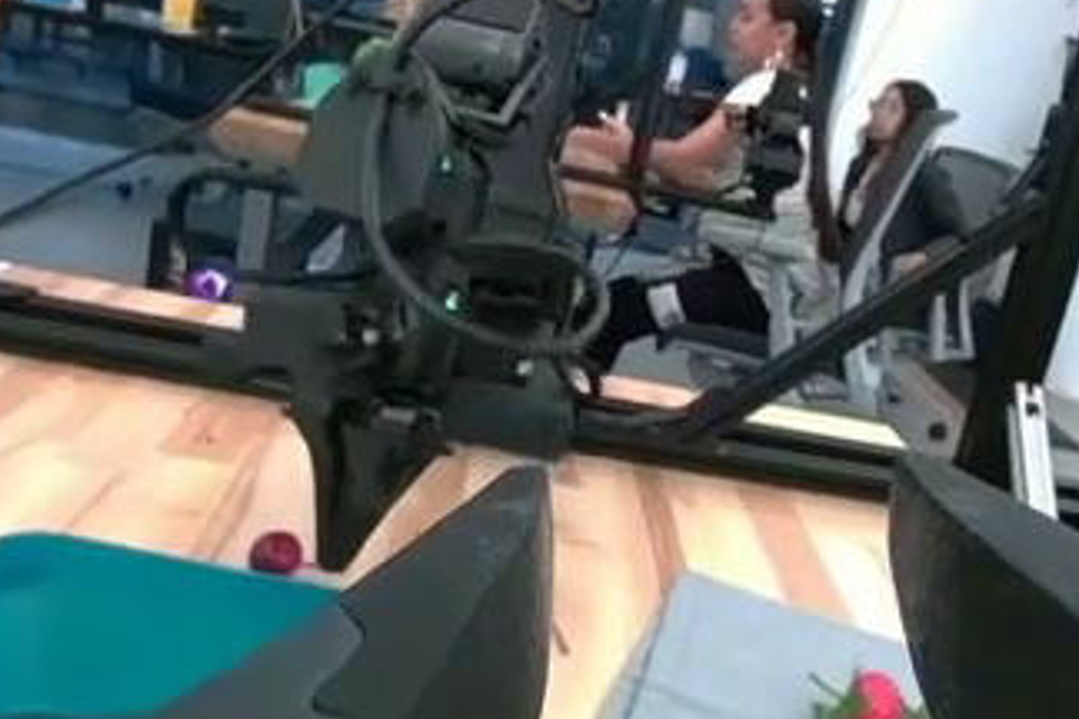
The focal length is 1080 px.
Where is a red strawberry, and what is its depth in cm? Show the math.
Pixel: (860, 714)
Opposite edges: (814, 710), (904, 710)
Size in the image = 904 - 814 = 90 px
Actual size: about 4.0 cm
Depth = focal length * actual size / size in the image = 1080 * 4.0 / 90 = 48.0 cm
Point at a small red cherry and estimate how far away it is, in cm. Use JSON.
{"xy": [268, 547], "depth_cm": 50.7}
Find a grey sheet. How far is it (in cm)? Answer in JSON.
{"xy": [714, 694], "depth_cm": 48.8}
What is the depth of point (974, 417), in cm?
78.1
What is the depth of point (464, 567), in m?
0.080
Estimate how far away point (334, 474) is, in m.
0.508
